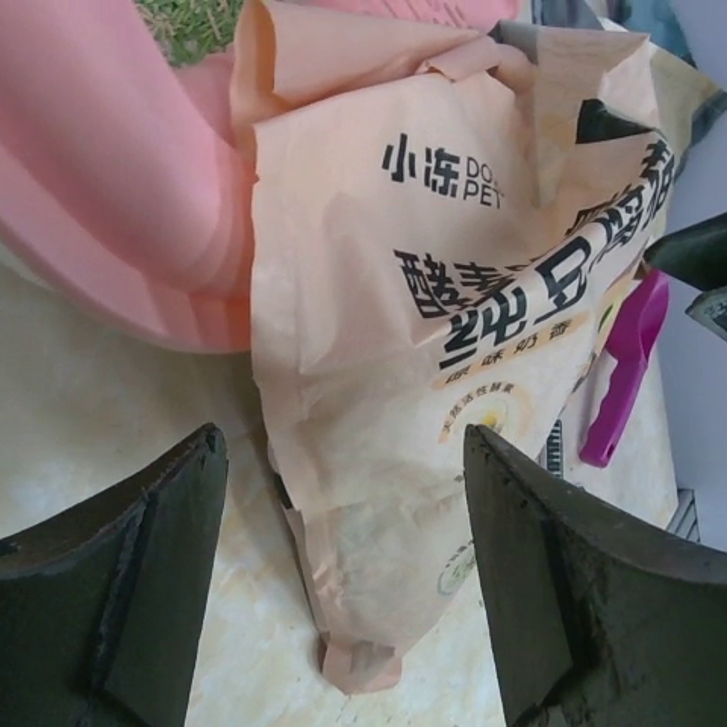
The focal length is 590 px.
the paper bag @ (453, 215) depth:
0.18 m.
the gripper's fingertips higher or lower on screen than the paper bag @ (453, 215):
Lower.
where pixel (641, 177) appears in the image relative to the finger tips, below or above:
Above.
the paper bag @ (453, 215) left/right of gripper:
Right.
